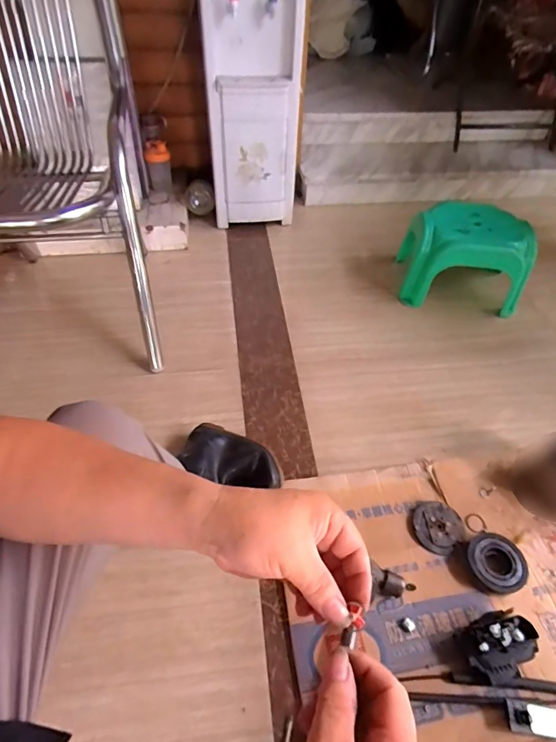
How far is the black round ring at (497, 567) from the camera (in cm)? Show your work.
Endpoints: (467, 562), (527, 562)
Physical size ≈ 11.3 cm
Size in the image = 527 − 467 = 60 px
Focal length ≈ 420 px
Depth = focal length × physical size / size in the image = 420 × 11.3 / 60 = 79.1 cm
